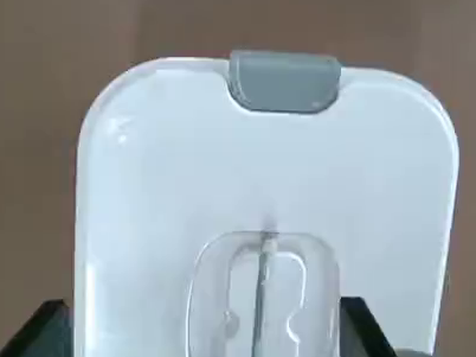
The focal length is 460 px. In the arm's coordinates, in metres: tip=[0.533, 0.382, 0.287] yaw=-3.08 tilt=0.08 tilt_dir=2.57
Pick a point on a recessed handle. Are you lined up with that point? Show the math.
Recessed handle: at (267, 314)
Where the gripper would land: (206, 197)
Error right in the image: about 0.038 m
Error up in the image: about -0.080 m
Image right, in the arm's axes = (cos(yaw), sin(yaw)) = (cos(-3.08), sin(-3.08)) = (-0.998, -0.062)
Image up, in the arm's axes = (-sin(yaw), cos(yaw)) = (0.062, -0.998)
Move = error right * image right + error up * image up = 0.038 * (-0.998, -0.062) + (-0.080) * (0.062, -0.998) = (-0.043, 0.077) m
New position = tip + move = (0.533, 0.382) + (-0.043, 0.077) = (0.490, 0.459) m
Length of the move = sqrt((-0.043)^2 + 0.077^2) = 0.088 m
Lined up (within 0.02 m)? 0.088 >= 0.02, so no
